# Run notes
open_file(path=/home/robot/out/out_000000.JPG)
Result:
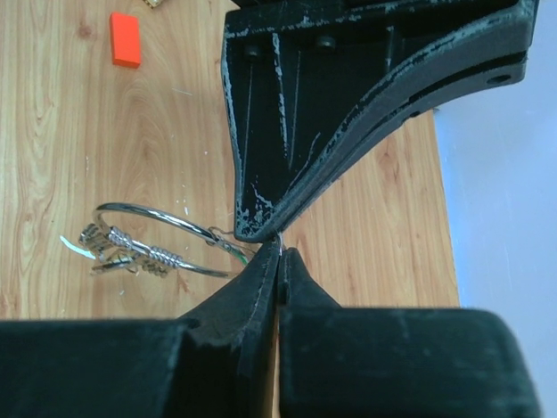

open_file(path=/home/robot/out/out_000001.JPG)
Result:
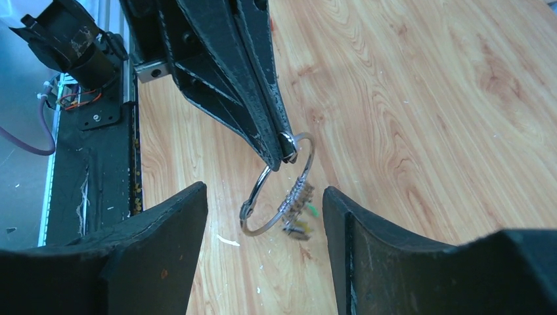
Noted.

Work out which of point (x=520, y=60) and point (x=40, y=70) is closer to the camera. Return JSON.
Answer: {"result": "point (x=520, y=60)"}
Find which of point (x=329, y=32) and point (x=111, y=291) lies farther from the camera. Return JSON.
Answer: {"result": "point (x=329, y=32)"}
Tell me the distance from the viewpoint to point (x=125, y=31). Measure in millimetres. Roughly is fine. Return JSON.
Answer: {"result_mm": 541}
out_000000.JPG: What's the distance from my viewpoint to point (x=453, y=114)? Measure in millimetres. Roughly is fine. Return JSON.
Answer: {"result_mm": 696}
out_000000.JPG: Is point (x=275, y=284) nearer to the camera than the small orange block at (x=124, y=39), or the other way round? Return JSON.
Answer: {"result": "point (x=275, y=284)"}
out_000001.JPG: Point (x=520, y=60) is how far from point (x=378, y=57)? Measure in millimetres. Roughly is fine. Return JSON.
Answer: {"result_mm": 213}
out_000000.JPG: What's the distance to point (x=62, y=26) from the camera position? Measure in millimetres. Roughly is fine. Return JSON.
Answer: {"result_mm": 364}
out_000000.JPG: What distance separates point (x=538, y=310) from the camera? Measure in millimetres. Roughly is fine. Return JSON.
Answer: {"result_mm": 569}
